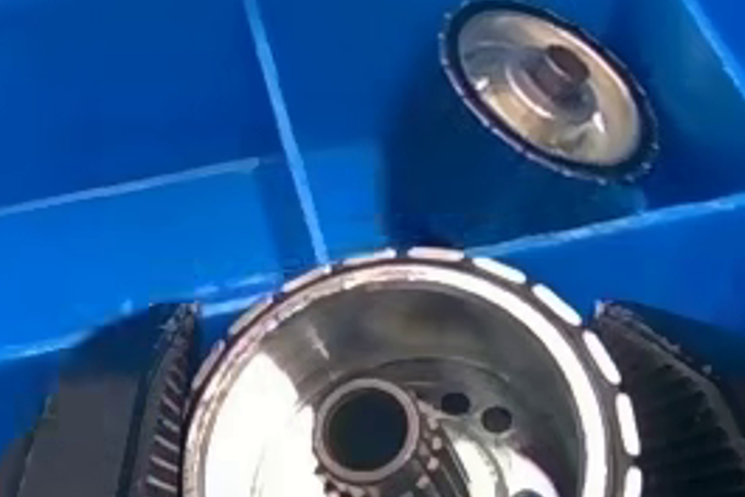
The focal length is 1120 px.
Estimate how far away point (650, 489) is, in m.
0.09
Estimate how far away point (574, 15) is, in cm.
16.9
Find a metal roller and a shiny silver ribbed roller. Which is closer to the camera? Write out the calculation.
Metal roller: at (529, 130), depth ≈ 14.6 cm
Shiny silver ribbed roller: at (411, 478), depth ≈ 8.2 cm
Depths: 8.2 < 14.6
Answer: shiny silver ribbed roller
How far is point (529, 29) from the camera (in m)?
0.16
